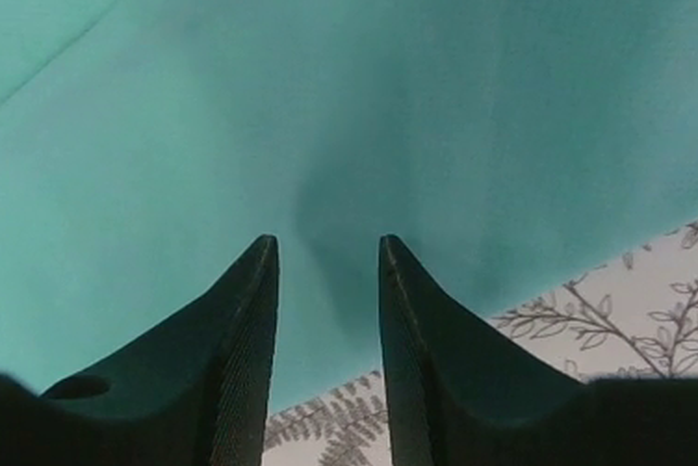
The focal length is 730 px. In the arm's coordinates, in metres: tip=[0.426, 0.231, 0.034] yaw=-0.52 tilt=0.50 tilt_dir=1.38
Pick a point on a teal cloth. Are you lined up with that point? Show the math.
Teal cloth: at (481, 38)
Where the gripper would land: (337, 220)
Error right in the picture ≈ 0.028 m
Error up in the picture ≈ 0.044 m
Picture right, in the arm's axes = (cos(yaw), sin(yaw)) = (cos(-0.52), sin(-0.52)) = (0.868, -0.497)
Picture up, in the arm's axes = (-sin(yaw), cos(yaw)) = (0.497, 0.868)
Move = error right × picture right + error up × picture up = 0.028 × (0.868, -0.497) + 0.044 × (0.497, 0.868) = (0.046, 0.024) m
Target = tip + move = (0.426, 0.231) + (0.046, 0.024) = (0.472, 0.255) m
Distance to move = √(0.046² + 0.024²) = 0.052 m
Lined up (within 0.02 m)? 0.052 ≥ 0.02, so no
